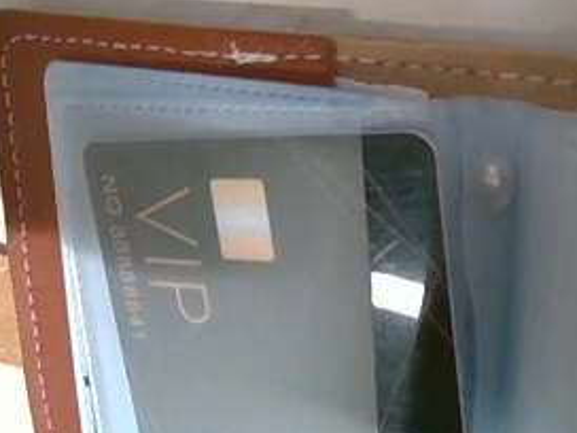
Input: Check which of pixel x=47, y=334 and pixel x=158, y=41 is farther from the camera.
Output: Pixel x=47, y=334.
Input: Check which of pixel x=221, y=400 and pixel x=423, y=28 is farther from the camera.
Output: Pixel x=221, y=400.
Input: Measure how far pixel x=285, y=196 and pixel x=221, y=400 are from each other. Report lengths in cm.
Output: 3.3cm.
